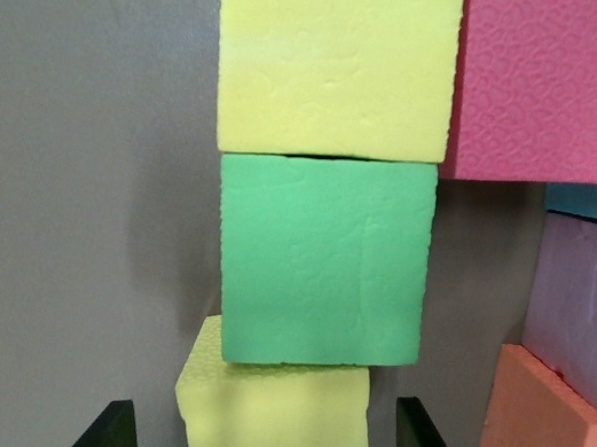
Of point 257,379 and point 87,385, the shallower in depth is point 257,379.
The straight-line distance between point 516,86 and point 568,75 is 14mm.
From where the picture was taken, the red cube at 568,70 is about 119mm away.
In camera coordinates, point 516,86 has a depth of 119mm.
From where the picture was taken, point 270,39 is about 114mm away.
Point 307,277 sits 124mm from the camera.
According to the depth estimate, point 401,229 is 123mm from the camera.
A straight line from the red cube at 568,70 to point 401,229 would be 60mm long.
